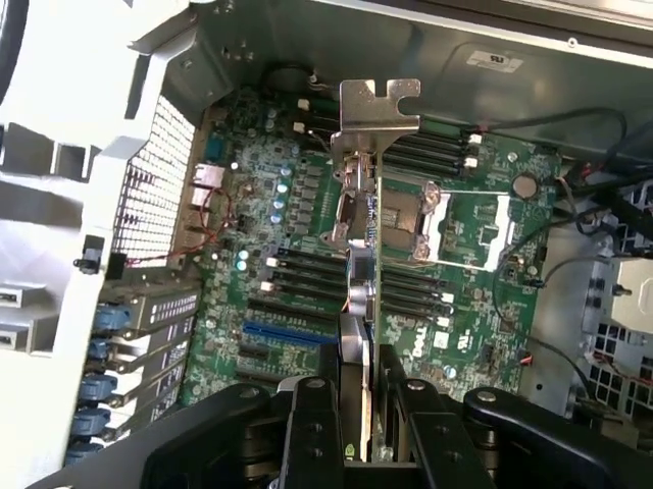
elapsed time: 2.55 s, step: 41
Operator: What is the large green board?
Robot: A computer motherboard.
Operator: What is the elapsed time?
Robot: 2.55 s
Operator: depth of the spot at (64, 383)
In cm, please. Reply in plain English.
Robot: Around 19.2 cm.
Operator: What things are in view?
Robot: A black gripper, a graphics card seen edge-on, a green motherboard, memory slots, cables and a metal computer case.
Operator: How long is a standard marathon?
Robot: About 42.2 kilometres.
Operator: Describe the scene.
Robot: A black robotic gripper holds an expansion card edge-on above an open computer case. Below it is a green motherboard with memory slots, a processor socket and a blue slot. Black and red wires run around the metal case.
